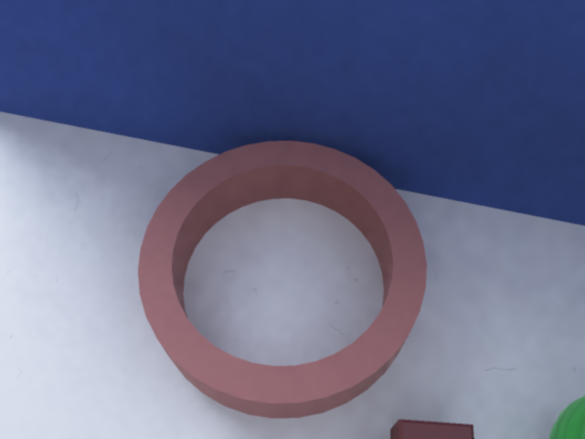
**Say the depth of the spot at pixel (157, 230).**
About 20.5 cm.

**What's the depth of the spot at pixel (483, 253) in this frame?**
About 22.6 cm.

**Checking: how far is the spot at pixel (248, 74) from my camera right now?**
About 20.2 cm.

